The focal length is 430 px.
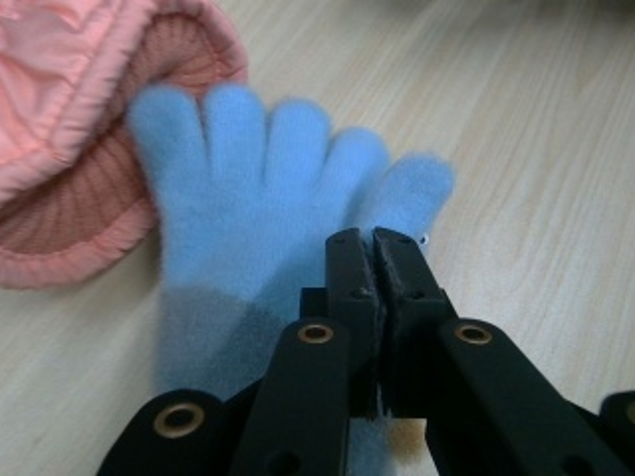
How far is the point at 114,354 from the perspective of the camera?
0.13 metres

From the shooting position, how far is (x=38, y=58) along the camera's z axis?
105 millimetres

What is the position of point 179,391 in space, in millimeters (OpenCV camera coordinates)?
(-20, 22, 62)

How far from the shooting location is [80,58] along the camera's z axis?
0.333 feet

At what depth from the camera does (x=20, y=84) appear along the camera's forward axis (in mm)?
104

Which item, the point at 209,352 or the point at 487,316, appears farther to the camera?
the point at 487,316

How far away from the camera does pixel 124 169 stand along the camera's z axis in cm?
12.0

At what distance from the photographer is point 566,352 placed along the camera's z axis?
14.8 centimetres

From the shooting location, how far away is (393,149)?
0.17 metres

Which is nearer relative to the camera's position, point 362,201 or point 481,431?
point 481,431

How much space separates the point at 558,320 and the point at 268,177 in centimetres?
11.4

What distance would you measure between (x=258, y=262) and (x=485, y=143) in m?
0.12

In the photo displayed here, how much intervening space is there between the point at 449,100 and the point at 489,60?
34mm

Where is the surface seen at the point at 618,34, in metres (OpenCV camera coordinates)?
(0.153, -0.103, 0.212)

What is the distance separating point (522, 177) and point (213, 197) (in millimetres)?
127

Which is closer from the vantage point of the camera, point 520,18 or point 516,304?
point 516,304

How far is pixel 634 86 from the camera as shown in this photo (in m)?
0.20

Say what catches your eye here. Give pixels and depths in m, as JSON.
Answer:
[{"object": "blue gloves", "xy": [256, 189], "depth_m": 0.121}, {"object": "pink glove", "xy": [16, 139], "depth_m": 0.098}]
